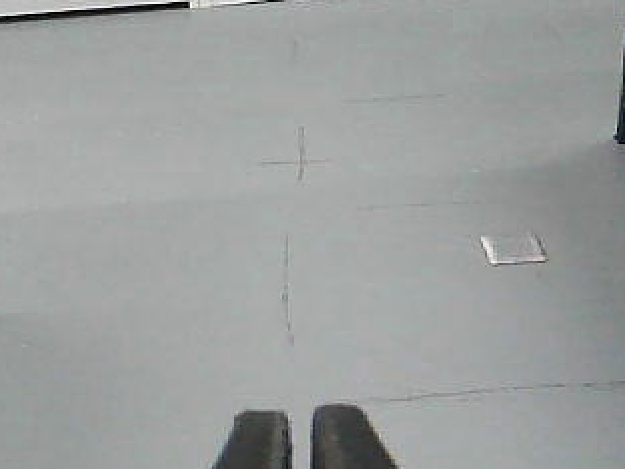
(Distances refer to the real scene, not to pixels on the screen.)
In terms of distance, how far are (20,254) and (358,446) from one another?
2.19 meters

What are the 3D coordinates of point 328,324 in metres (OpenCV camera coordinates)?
(0.029, 0.170, 1.860)

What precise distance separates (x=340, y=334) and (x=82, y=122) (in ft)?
4.58

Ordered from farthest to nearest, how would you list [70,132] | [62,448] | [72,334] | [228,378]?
[70,132] → [72,334] → [228,378] → [62,448]

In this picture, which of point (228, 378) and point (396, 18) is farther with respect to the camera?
point (396, 18)

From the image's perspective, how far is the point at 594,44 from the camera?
10.388ft

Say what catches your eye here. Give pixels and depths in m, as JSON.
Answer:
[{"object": "floor", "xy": [454, 128], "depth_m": 2.662}]

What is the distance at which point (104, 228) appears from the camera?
89.60 inches

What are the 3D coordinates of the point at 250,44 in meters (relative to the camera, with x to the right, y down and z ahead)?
(-0.220, -0.666, 3.473)

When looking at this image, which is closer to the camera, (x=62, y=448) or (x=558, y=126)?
(x=62, y=448)

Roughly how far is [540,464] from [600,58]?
73.75 inches

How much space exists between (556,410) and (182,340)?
2.248 feet

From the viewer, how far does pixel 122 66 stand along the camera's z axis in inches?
132.11

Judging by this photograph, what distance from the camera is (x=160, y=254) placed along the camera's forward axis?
2.15 metres

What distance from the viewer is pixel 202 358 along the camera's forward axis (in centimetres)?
178.9

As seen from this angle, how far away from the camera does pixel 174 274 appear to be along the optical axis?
206.7cm

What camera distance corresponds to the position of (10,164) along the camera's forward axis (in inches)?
104.98

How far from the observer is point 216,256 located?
2.12 metres
